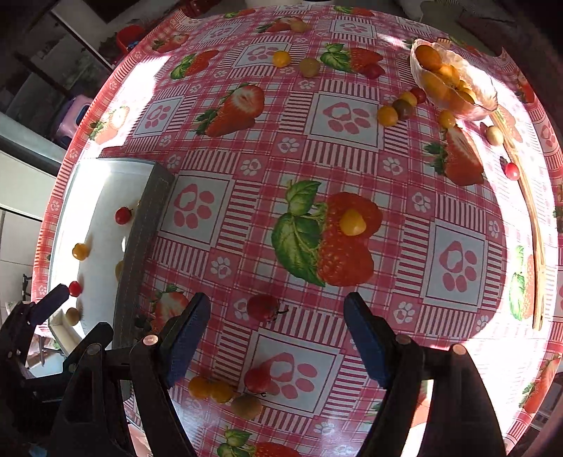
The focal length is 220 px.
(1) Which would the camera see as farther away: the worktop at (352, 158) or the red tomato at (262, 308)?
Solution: worktop
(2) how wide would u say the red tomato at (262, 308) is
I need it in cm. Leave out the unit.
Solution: 2.6
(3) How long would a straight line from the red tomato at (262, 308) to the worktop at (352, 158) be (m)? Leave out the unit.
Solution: 0.144
